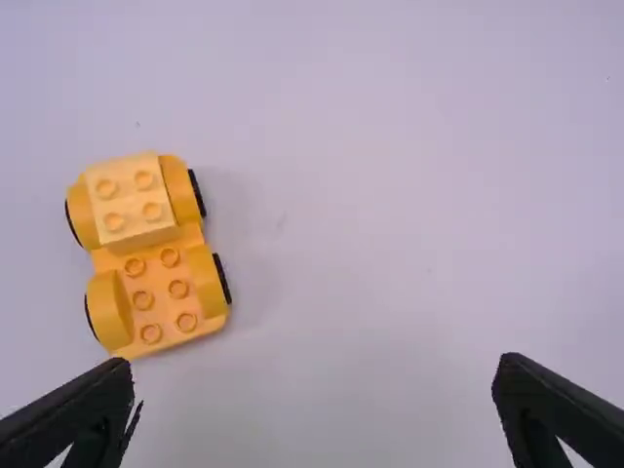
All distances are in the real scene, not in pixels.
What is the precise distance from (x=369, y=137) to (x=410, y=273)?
9.1 centimetres

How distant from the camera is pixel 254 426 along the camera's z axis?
7.20 inches

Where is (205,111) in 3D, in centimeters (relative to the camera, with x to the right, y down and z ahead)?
(-6.6, -7.7, 23.2)

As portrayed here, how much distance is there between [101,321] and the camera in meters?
0.158

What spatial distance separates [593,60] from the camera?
0.308m

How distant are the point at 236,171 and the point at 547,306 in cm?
20.3

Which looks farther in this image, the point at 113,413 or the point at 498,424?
the point at 498,424

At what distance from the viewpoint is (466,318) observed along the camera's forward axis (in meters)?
0.218

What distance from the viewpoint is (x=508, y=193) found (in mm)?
251

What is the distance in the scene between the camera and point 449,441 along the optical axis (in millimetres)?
196

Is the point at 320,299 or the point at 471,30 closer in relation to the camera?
the point at 320,299

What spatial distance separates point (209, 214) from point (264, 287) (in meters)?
0.051

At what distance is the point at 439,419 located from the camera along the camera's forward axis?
0.650ft

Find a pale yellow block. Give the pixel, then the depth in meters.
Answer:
(126, 200), 0.169 meters

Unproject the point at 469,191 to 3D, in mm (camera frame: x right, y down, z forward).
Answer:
(101, -30, 246)

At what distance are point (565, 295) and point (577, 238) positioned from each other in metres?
0.043

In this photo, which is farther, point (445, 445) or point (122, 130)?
point (122, 130)

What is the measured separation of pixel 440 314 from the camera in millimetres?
216
